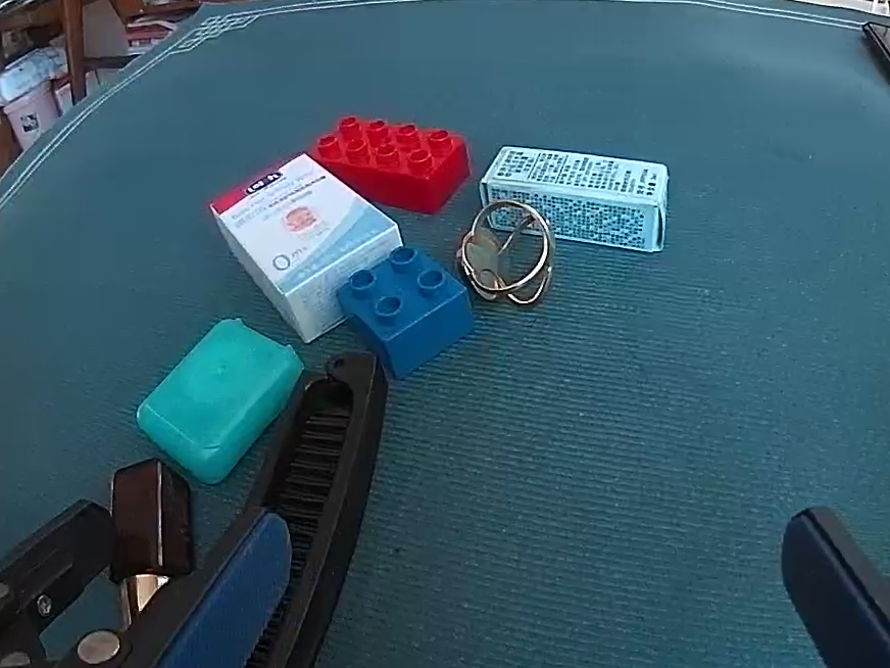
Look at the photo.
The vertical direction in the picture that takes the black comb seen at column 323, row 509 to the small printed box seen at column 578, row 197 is up.
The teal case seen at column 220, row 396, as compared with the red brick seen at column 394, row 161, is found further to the left in the image.
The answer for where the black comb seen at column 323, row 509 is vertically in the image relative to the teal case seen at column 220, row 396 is down.
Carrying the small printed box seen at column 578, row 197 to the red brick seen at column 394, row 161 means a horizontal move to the left in the frame.
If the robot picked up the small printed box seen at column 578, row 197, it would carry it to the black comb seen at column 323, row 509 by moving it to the left in the frame.
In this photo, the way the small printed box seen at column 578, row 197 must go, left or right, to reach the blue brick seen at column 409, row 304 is left.
